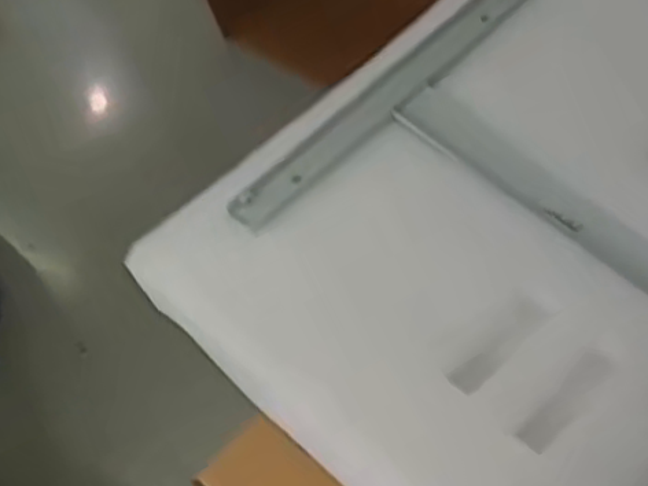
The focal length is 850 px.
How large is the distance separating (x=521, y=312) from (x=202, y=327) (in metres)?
0.323

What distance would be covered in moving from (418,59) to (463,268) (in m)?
0.273

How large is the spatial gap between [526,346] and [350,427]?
7.86 inches

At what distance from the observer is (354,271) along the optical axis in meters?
0.910

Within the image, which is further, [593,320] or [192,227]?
[192,227]

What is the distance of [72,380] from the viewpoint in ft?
6.258

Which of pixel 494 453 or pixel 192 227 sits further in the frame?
pixel 192 227

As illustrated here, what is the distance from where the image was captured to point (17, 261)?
6.942 ft

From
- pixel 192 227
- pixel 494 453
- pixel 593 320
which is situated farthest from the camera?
pixel 192 227

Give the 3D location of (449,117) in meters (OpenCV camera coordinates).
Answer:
(0.145, -0.137, 0.970)

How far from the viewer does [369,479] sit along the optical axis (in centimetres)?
78.2

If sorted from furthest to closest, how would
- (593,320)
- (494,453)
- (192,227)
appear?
(192,227)
(593,320)
(494,453)

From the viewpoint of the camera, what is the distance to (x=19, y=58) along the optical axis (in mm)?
2690

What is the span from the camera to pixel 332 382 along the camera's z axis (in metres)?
0.812

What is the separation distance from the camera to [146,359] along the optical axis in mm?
1903

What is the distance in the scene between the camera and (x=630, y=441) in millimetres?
789

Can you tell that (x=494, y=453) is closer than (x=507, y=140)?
Yes

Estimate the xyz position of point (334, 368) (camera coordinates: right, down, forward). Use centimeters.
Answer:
(1.2, 12.4, 81.8)

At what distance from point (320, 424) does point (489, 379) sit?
0.172 m

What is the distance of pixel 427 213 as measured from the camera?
3.046ft

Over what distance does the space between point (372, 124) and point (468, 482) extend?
0.429 m

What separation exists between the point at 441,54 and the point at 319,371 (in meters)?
0.414

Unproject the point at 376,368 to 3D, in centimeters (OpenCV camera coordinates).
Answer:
(5.3, 12.2, 80.3)
